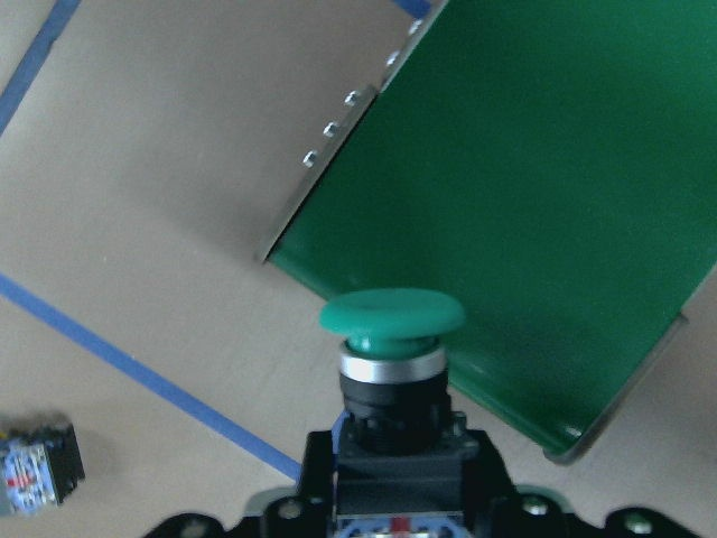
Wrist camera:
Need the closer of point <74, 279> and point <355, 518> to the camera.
point <355, 518>
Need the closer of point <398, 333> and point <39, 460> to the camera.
point <398, 333>
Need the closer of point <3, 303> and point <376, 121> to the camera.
point <376, 121>
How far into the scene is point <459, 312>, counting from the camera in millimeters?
approx. 156 millimetres
